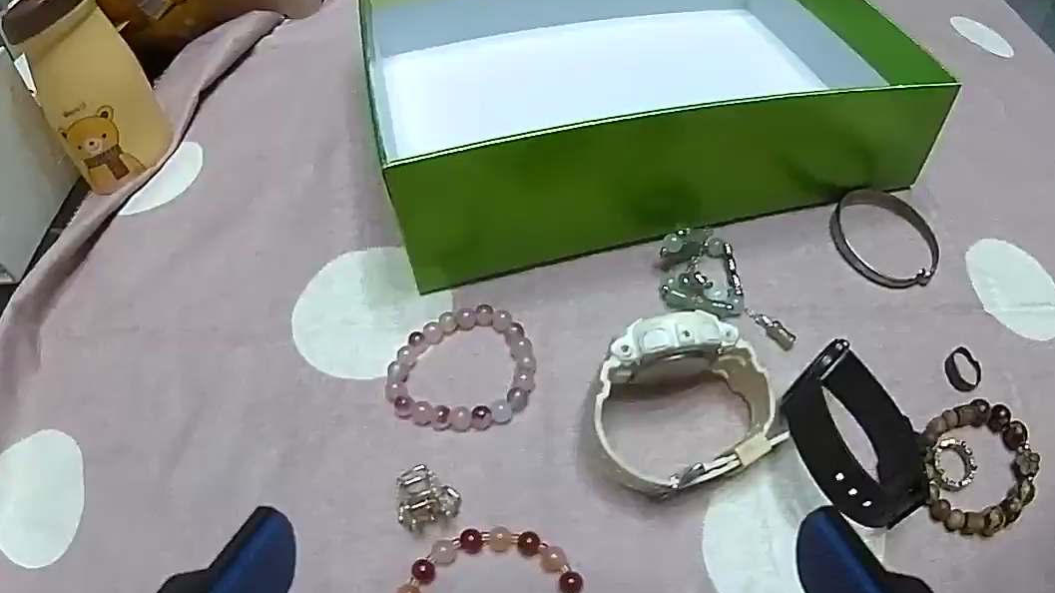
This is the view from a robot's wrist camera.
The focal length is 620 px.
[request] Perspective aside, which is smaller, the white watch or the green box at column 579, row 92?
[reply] white watch
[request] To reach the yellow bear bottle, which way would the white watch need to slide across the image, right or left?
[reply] left
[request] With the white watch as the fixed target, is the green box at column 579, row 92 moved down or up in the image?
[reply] down
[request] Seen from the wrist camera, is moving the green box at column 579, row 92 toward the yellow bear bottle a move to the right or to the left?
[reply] left
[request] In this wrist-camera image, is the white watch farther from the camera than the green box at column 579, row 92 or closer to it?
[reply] closer
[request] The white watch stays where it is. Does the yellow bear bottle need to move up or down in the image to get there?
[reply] down
